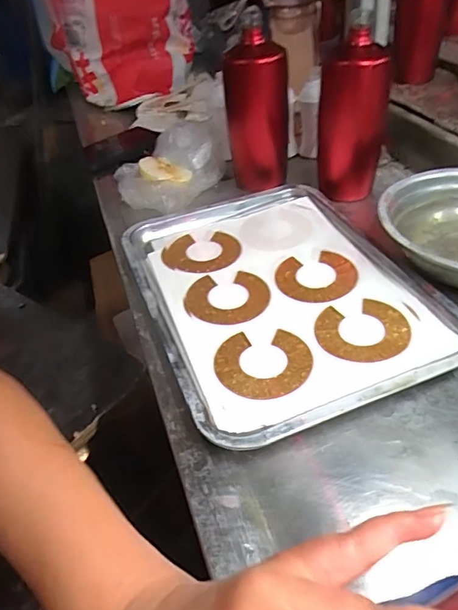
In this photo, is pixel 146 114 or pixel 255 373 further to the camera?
pixel 146 114

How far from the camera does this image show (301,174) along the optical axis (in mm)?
772

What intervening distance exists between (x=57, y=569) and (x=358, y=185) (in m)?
0.547

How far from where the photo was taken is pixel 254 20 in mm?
555

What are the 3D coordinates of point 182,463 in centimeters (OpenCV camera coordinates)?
(-3.3, 11.6, 34.2)

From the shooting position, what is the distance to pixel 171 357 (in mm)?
407

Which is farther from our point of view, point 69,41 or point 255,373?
point 69,41

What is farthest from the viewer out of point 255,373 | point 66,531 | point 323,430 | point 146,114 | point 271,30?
point 146,114

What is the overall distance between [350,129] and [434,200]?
0.136m

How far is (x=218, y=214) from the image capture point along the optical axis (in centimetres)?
60.0

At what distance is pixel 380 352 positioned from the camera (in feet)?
1.318

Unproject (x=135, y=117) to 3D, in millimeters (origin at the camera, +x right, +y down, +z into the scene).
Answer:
(-185, -374, 960)

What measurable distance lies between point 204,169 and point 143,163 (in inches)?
3.53

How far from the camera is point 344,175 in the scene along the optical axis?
2.010ft

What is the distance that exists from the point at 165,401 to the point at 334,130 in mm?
401

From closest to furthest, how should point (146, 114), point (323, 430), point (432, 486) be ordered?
point (432, 486), point (323, 430), point (146, 114)

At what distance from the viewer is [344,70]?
539 mm

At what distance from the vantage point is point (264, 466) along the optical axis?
0.338 metres

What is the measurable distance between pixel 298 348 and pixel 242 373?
58 millimetres

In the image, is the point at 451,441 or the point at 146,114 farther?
the point at 146,114

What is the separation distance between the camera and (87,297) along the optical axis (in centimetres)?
170.5

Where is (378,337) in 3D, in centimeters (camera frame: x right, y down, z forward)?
(13.5, 3.0, 41.8)

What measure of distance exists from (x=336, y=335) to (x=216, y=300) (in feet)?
0.418
